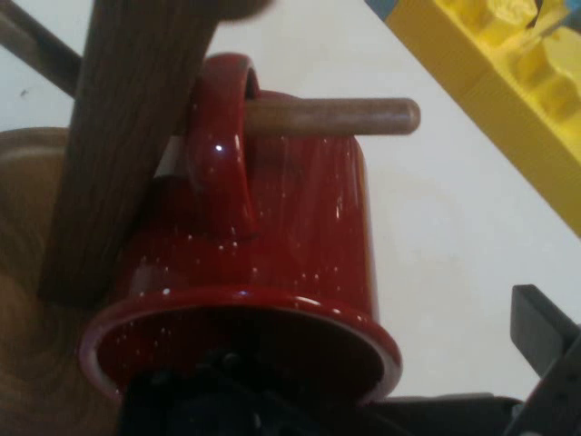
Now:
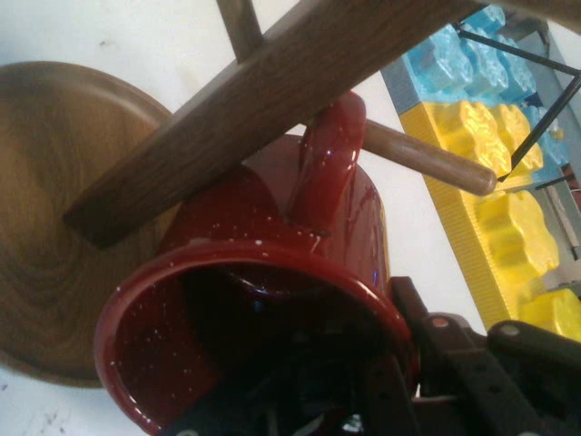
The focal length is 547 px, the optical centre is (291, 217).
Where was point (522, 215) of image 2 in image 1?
[564, 57]
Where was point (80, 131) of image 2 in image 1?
[24, 200]
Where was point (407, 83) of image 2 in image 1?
out of view
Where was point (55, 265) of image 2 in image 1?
[47, 346]
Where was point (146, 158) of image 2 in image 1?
[58, 225]
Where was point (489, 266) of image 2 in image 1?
[547, 125]
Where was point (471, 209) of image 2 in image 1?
[507, 72]
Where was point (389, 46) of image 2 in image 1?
[194, 27]
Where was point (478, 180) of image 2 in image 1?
[395, 119]
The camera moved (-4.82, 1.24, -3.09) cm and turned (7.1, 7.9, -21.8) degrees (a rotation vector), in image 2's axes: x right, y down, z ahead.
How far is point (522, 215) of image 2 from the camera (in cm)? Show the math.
In image 1: (564, 57)
Lens distortion: small
Without the rotation = (564, 57) rotated by (-7.1, -7.9, 21.8) degrees = (497, 224)
Shift in x = 497 - 522 = -25 px
Pixels from centre = 497 - 291 = 206 px
Depth = (focal length × move right - pixels from centre × move ahead) / shift = (547 × (-4.82) - 206 × (-3.09)) / (-25) = (-2636.54 - (-636.54)) / (-25) = -2000 / (-25) = 80.0 cm
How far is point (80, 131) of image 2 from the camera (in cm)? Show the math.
In image 1: (24, 200)
Lens distortion: small
Without the rotation = (24, 200) rotated by (-7.1, -7.9, 21.8) degrees = (-57, 148)
Shift in x = -57 - 80 = -137 px
Pixels from centre = -57 - 291 = -348 px
Depth = (focal length × move right - pixels from centre × move ahead) / shift = (547 × (-4.82) - (-348) × (-3.09)) / (-137) = (-2636.54 - 1075.32) / (-137) = -3711.86 / (-137) = 27.1 cm
